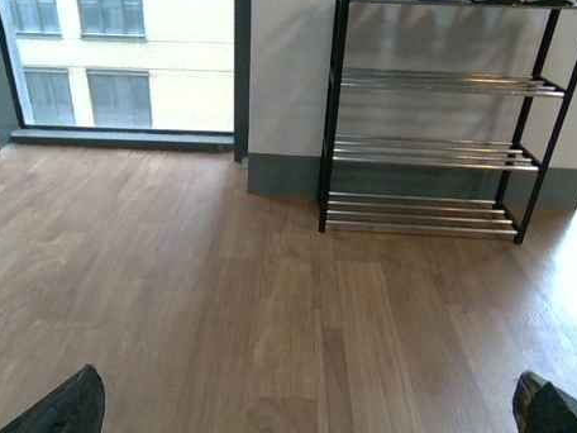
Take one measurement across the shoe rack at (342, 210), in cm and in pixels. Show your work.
Actual size ~ 52.7 cm
Opposite edges: (328, 90), (570, 106)
Apparent size = sqrt((570 - 328)**2 + (106 - 90)**2) = 243 px
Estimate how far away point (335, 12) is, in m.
1.120
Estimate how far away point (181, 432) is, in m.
0.709
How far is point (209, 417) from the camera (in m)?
0.732
